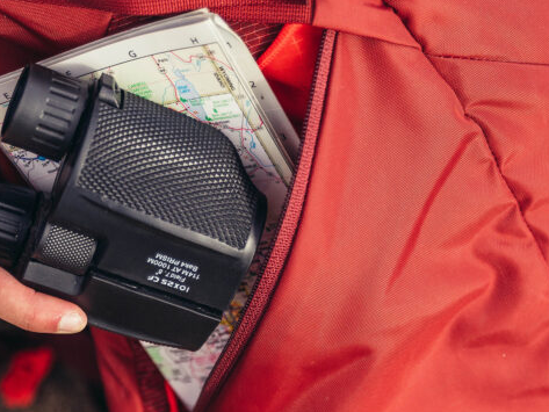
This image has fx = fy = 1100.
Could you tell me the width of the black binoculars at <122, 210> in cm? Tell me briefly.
roughly 12.3 cm
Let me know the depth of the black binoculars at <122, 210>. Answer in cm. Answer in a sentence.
I'd say 46.1 cm.
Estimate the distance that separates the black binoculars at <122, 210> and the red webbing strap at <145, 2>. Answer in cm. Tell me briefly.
Around 8.6 cm.
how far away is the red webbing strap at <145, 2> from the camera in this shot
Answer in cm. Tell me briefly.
Depth: 45.6 cm.
